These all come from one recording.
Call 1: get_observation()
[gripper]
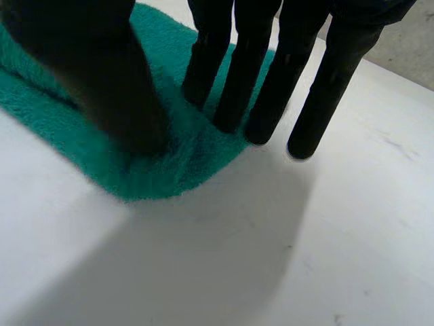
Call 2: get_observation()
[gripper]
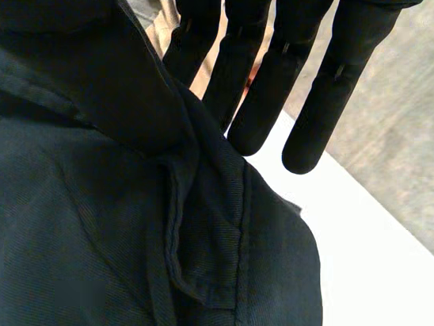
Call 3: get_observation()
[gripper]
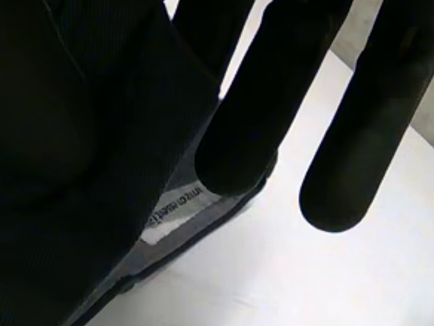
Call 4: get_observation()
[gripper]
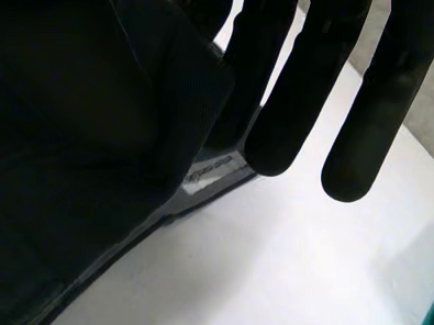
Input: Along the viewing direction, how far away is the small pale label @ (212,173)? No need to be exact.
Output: 0.29 meters
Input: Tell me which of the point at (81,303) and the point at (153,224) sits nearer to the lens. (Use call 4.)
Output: The point at (81,303)
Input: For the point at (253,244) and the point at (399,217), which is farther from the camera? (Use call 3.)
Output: The point at (399,217)
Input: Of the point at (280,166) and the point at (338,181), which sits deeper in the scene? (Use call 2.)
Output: The point at (338,181)
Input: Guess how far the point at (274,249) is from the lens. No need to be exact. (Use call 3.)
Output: 0.30 meters
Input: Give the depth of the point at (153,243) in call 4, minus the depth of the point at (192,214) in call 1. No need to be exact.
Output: 0.09 meters
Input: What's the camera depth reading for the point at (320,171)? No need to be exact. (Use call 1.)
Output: 0.18 meters
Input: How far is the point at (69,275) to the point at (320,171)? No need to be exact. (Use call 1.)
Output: 0.16 meters
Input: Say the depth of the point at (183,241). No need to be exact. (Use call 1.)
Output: 0.11 meters
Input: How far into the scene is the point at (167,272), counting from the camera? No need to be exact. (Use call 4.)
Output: 0.21 meters
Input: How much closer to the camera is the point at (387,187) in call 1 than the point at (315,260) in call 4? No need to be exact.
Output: 0.10 meters
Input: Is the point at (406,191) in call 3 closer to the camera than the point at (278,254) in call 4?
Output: No
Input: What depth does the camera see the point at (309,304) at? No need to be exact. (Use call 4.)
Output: 0.26 meters
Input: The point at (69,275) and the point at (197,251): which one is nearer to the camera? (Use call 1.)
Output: The point at (69,275)
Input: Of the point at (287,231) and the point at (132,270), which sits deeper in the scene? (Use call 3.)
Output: The point at (287,231)
